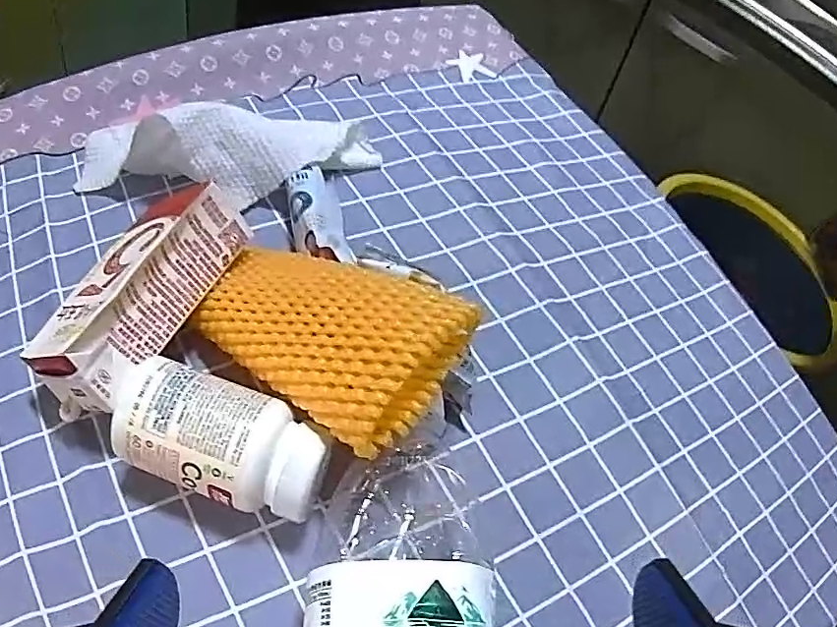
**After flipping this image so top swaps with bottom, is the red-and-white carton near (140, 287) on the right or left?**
left

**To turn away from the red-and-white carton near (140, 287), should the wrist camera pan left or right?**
right

